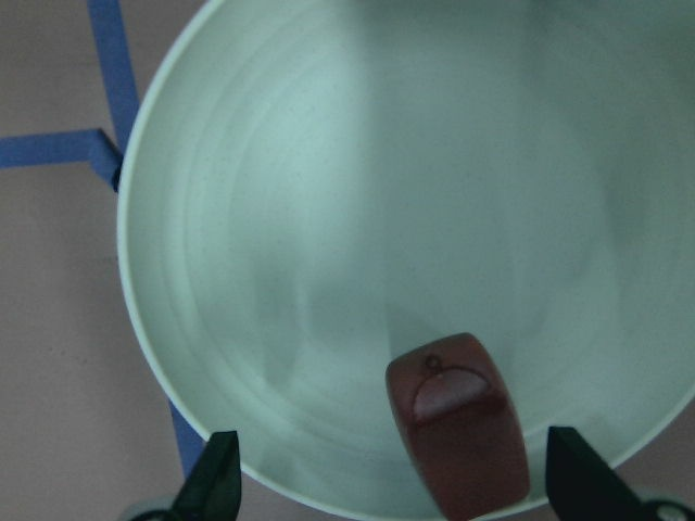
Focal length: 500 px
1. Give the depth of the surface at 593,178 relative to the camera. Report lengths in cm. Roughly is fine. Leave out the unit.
17
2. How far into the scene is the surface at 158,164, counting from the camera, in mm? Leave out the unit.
147
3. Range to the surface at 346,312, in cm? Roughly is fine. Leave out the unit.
18
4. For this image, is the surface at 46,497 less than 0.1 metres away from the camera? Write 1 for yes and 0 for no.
0
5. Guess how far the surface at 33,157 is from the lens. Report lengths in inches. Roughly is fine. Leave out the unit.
6
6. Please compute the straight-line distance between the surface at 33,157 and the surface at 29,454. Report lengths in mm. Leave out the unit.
114
